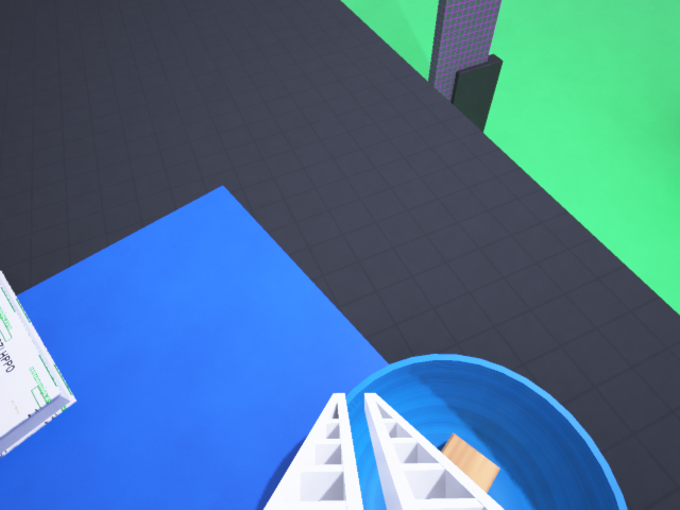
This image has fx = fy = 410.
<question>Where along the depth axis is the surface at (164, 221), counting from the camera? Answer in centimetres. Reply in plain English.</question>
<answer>About 30.0 cm from the camera.</answer>
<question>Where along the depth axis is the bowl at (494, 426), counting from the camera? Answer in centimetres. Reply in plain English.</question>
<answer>About 19.7 cm from the camera.</answer>
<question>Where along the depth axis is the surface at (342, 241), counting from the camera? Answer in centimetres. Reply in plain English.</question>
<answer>About 28.2 cm from the camera.</answer>
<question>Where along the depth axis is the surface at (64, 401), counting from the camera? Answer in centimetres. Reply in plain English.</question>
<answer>About 22.0 cm from the camera.</answer>
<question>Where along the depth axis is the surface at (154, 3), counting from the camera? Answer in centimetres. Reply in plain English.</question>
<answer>About 52.6 cm from the camera.</answer>
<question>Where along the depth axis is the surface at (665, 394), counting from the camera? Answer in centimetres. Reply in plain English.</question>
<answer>About 21.2 cm from the camera.</answer>
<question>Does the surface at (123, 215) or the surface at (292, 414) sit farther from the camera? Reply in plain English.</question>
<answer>The surface at (123, 215) lies farther out.</answer>
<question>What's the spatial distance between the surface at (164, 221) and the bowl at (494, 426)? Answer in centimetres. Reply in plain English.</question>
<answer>Roughly 25.0 cm.</answer>
